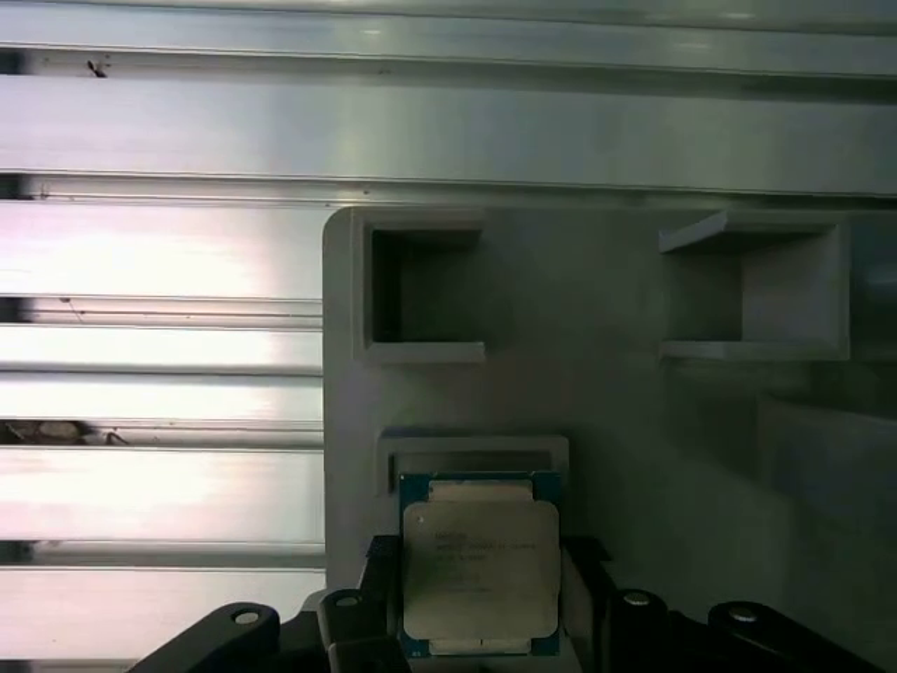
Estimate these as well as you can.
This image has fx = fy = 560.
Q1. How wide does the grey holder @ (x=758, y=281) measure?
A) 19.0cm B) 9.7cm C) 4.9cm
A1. C)

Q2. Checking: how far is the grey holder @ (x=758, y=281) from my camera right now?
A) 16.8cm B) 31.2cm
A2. A)

